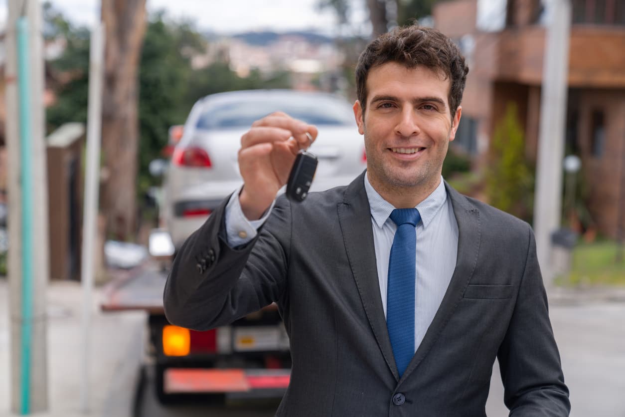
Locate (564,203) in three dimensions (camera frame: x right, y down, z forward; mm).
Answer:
(6069, -126, 20750)

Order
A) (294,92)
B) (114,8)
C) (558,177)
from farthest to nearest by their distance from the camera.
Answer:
(114,8) → (558,177) → (294,92)

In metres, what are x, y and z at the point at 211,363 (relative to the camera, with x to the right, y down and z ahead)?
(-0.63, 0.96, 5.32)

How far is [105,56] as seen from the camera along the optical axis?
689 inches

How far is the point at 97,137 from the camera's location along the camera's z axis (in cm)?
576

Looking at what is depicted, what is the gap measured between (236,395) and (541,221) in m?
9.24

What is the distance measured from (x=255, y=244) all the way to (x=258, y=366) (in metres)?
3.68

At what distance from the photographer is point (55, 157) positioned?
12.4 meters

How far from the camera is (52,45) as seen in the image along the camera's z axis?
1474 inches

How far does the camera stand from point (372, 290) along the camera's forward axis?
2004mm

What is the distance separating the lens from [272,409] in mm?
6262

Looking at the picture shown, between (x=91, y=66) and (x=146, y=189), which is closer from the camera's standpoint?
(x=91, y=66)

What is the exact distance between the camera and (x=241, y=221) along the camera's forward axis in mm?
1792

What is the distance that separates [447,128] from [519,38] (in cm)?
2182

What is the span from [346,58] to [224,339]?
36.6 metres

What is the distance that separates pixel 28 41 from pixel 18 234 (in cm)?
121

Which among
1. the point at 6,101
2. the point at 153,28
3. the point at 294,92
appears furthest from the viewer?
the point at 153,28

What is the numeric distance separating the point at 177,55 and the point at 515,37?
76.3 feet

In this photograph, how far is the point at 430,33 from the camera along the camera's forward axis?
80.0 inches

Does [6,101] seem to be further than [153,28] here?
No

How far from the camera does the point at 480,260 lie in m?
2.03

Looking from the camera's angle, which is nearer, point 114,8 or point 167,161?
point 167,161

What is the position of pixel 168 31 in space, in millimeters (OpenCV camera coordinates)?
(-5717, -7025, 34250)
